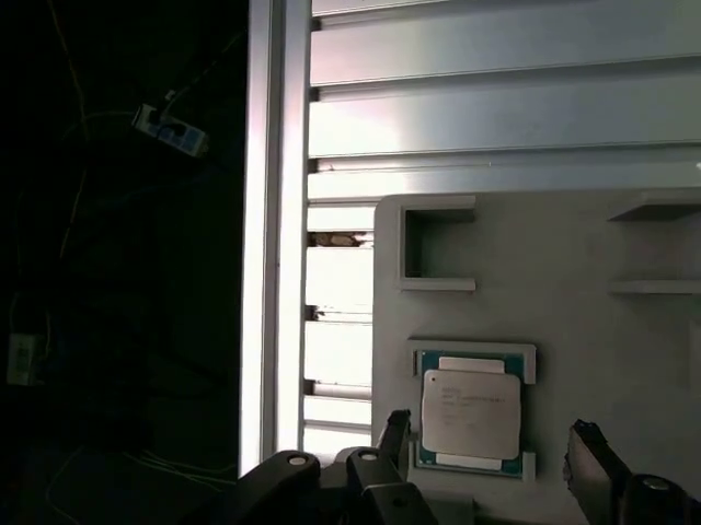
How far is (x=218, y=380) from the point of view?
110.7cm

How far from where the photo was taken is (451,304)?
21.0cm

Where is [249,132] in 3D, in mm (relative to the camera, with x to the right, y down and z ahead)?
(-55, -77, 242)

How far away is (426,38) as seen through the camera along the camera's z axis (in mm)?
224

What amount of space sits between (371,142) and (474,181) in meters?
0.057

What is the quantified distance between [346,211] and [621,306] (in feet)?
0.452

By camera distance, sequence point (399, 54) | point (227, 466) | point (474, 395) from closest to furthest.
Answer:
point (474, 395) < point (399, 54) < point (227, 466)

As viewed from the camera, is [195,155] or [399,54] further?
[195,155]

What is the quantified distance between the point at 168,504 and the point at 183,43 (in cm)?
123.5

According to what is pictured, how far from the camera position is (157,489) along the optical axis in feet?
3.761

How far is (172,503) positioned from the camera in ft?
3.728

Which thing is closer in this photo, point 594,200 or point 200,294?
point 594,200

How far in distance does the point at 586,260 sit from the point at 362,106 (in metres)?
0.135

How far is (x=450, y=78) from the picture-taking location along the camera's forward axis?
0.221m

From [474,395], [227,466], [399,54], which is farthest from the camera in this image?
[227,466]

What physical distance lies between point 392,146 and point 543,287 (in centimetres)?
10.3

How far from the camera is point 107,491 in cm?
118.1

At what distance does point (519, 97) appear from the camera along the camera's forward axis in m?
0.212

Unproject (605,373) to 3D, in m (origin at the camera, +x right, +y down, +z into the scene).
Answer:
(0.116, 0.046, 0.194)

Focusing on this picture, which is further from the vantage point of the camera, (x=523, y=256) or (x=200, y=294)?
(x=200, y=294)

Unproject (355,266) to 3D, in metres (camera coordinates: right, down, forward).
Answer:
(0.004, -0.002, 0.228)

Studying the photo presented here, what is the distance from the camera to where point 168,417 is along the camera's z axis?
1140 mm

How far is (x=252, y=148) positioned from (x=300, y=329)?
104 millimetres
